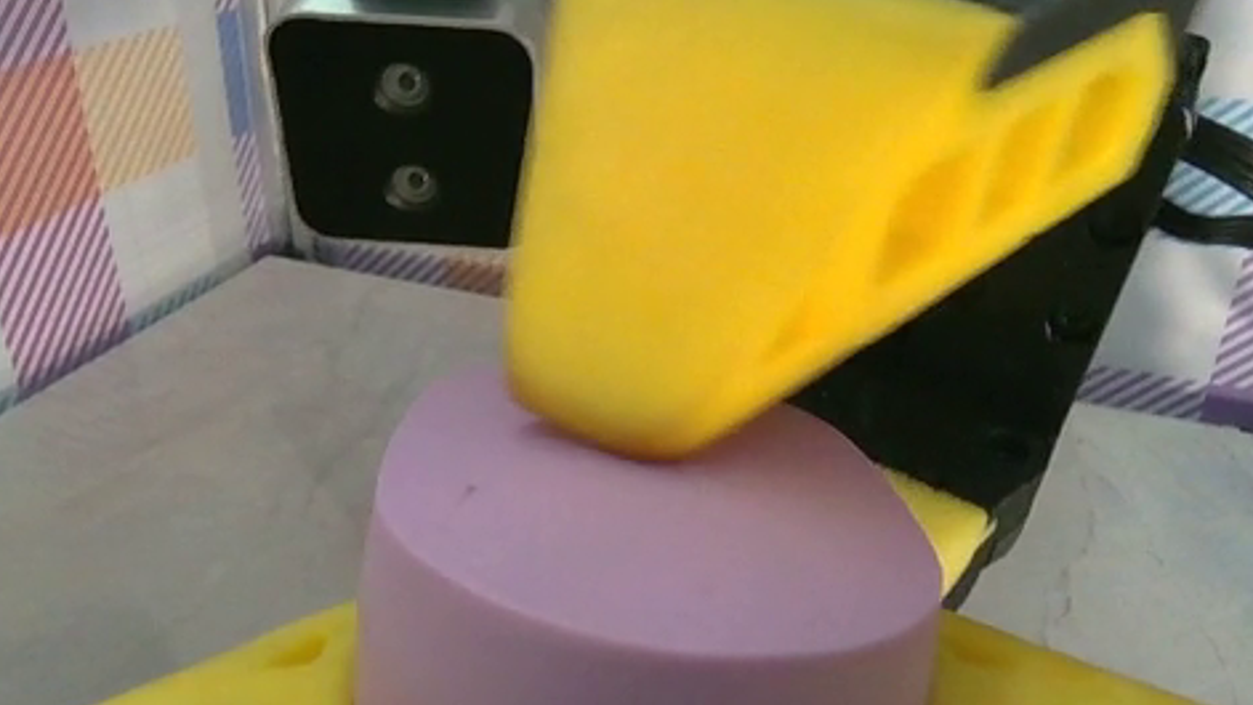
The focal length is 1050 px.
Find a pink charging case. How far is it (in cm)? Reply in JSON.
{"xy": [645, 679], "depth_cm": 5.3}
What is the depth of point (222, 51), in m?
0.724
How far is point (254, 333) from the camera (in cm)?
64.4
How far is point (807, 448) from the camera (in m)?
0.080
